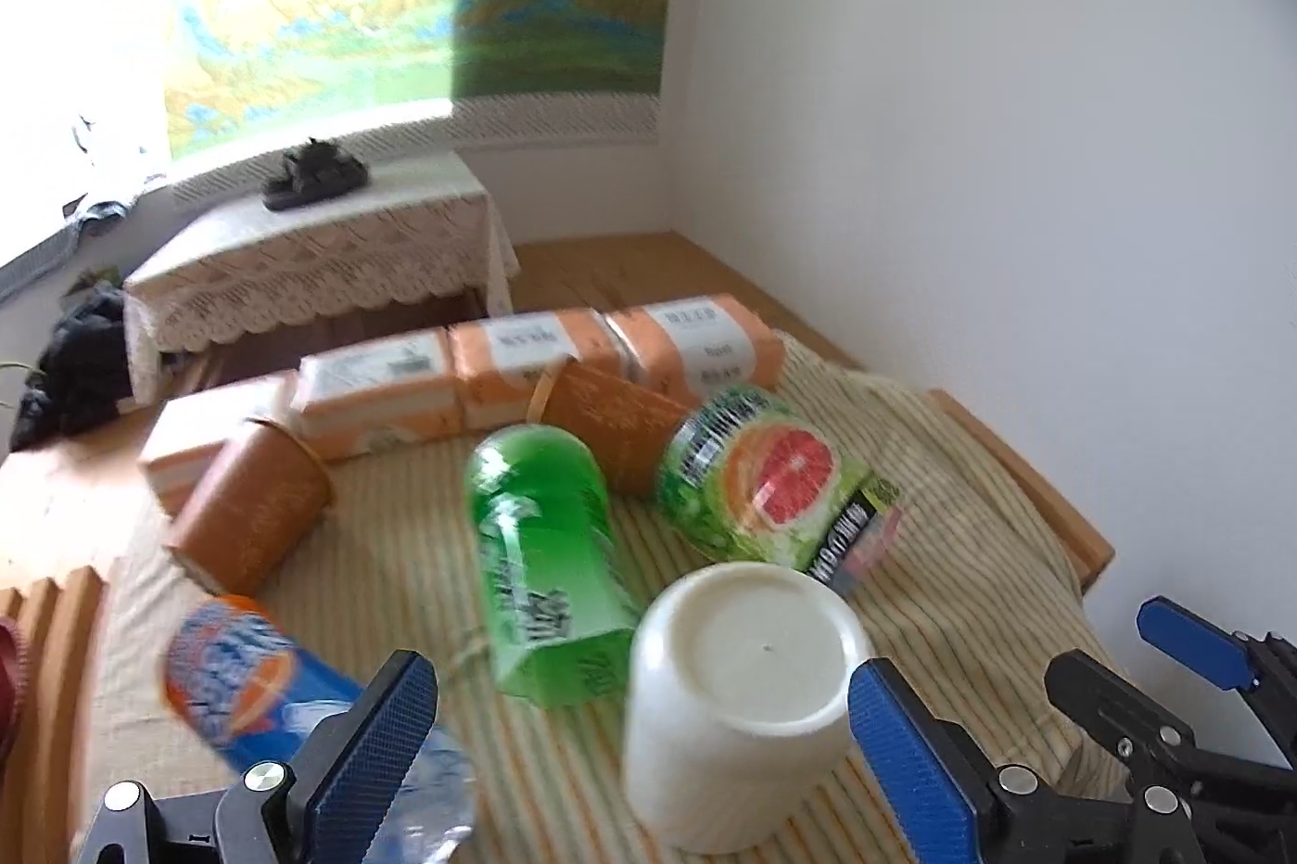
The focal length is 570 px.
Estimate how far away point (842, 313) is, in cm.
117.1
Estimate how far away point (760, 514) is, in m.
0.239
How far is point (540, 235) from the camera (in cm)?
162.5
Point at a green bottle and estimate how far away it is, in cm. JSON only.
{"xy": [555, 599], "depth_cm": 20.6}
